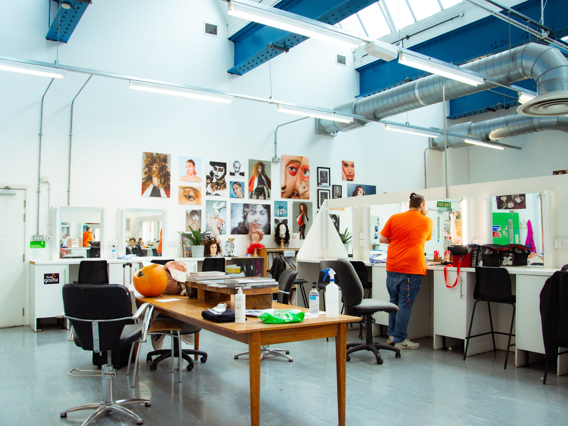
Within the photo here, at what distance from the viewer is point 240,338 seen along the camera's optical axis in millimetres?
2737

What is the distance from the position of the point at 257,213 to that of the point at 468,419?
6426mm

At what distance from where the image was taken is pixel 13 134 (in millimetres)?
7105

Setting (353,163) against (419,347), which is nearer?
(419,347)

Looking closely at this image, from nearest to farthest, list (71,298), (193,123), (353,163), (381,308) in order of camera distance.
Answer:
(71,298) < (381,308) < (193,123) < (353,163)

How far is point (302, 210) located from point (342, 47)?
386cm

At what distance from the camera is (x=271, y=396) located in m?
3.70

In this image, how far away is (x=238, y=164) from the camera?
9.02 meters

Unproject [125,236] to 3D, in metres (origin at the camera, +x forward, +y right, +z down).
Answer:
(7.80, -2.64, 0.40)

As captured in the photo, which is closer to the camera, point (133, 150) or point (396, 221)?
point (396, 221)

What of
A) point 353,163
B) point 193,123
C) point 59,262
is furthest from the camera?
point 353,163

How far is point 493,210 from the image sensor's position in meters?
5.57

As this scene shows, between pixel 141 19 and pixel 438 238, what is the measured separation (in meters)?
6.22

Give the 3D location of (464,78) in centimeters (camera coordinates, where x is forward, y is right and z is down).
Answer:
(599, 235, -175)

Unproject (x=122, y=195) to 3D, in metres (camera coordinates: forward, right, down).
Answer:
(7.85, -2.72, -0.29)

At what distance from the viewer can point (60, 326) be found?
6.98 m

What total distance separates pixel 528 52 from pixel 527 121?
3.36 metres

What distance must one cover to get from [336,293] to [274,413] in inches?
38.5

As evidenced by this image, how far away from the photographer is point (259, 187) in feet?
30.3

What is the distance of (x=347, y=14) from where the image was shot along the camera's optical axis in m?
5.92

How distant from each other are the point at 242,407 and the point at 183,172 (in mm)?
5617

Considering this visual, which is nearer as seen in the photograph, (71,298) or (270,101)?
(71,298)

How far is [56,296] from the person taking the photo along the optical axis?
265 inches
